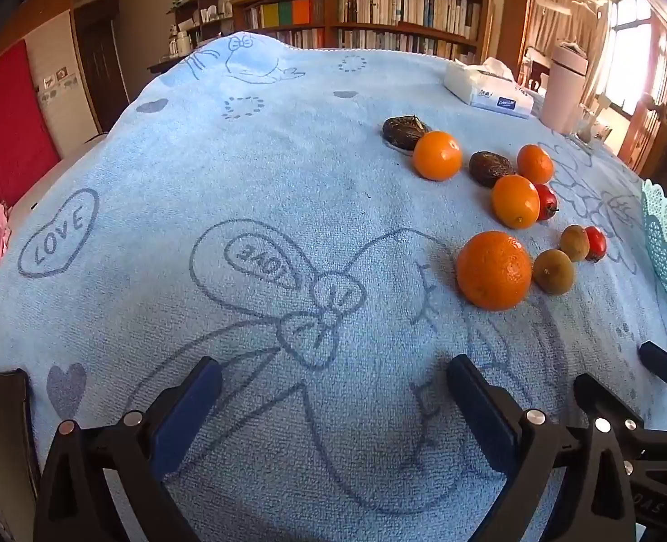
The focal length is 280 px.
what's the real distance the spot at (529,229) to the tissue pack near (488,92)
263 mm
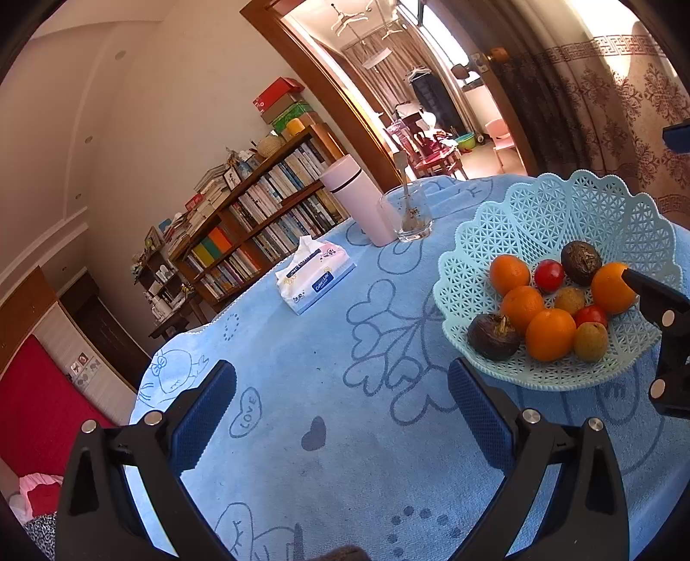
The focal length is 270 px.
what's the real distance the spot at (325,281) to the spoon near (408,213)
167 mm
